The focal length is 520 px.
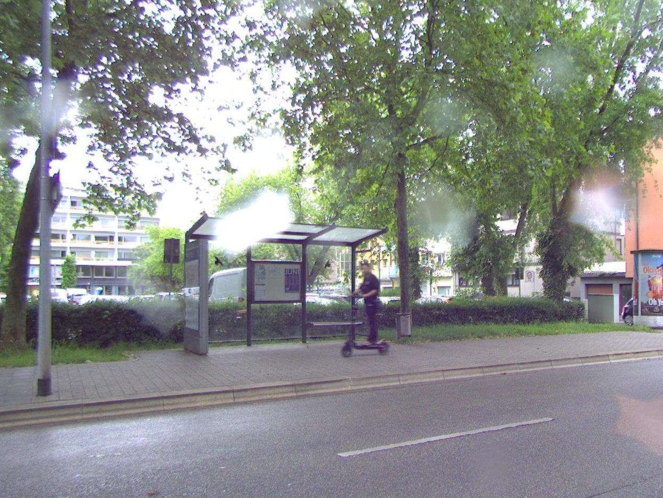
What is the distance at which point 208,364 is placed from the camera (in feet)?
30.7

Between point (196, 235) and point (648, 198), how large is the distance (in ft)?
107

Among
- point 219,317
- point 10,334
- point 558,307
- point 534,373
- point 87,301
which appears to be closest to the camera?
point 534,373

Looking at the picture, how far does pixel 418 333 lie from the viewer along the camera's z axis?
14129mm

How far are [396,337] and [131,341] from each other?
6093 mm

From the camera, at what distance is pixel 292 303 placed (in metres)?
15.6

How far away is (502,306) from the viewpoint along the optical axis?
1946cm

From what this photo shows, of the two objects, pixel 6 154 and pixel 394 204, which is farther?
pixel 6 154

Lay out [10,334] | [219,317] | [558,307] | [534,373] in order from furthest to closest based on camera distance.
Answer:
1. [558,307]
2. [219,317]
3. [10,334]
4. [534,373]

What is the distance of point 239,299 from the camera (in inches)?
609

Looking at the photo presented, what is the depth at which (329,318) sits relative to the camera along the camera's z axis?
527 inches

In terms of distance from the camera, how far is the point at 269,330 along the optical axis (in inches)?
600

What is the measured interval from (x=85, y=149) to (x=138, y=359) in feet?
27.3

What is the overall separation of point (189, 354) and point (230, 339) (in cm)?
266

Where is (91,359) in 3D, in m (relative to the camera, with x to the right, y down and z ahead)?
(-4.37, 1.95, 9.60)

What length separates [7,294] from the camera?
36.2 feet

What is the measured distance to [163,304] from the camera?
13643mm

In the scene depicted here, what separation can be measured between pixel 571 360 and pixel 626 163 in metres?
8.56

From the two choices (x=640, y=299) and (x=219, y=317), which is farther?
(x=640, y=299)

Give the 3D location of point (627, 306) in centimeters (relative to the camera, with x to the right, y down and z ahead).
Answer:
(1271, 239, 2194)

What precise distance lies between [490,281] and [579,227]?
6631 millimetres

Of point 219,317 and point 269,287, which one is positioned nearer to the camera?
point 269,287

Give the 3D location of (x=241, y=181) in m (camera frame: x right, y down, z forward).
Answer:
(-7.06, -5.10, 41.85)
